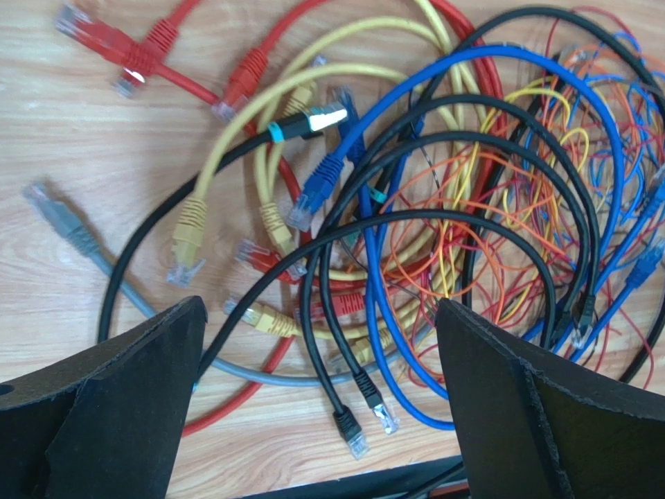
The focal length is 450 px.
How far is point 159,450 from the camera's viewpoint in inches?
4.20

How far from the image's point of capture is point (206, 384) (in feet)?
0.886

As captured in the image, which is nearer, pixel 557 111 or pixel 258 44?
pixel 258 44

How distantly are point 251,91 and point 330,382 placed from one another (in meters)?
0.177

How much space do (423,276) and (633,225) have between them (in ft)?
0.610

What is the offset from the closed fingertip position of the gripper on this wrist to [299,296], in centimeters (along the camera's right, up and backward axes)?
(-1.5, -0.7, -11.2)

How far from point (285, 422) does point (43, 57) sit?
247mm

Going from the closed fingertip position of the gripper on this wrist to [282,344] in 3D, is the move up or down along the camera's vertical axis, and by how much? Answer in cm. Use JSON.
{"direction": "down", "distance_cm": 3.8}

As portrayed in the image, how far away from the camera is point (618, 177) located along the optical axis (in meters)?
0.319

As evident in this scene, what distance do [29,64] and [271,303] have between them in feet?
0.577

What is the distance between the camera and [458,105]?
28.7 cm

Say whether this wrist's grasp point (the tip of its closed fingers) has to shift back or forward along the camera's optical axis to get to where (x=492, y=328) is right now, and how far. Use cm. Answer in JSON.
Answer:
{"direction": "back", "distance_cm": 3.6}

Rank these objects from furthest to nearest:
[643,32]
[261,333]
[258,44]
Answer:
[643,32] → [261,333] → [258,44]

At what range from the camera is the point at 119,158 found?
0.234 metres

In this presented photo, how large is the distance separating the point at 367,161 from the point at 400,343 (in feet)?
0.378

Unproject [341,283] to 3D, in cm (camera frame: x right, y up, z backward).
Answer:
(0.6, -2.1, -28.0)

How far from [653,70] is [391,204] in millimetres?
244

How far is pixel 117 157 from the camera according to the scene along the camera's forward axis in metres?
0.234

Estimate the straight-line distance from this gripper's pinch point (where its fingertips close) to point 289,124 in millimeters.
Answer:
124

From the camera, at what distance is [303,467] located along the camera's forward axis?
0.992 feet

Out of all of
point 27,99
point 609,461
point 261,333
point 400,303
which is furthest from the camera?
point 400,303

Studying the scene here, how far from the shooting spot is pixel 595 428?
0.063 meters

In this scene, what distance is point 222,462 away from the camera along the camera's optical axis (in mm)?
282

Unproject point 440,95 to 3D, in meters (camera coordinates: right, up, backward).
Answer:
(0.068, 0.097, -0.285)

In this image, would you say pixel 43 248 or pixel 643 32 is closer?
pixel 43 248

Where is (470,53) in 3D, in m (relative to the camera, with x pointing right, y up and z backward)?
(0.081, 0.115, -0.266)

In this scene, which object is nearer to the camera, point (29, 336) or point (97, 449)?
point (97, 449)
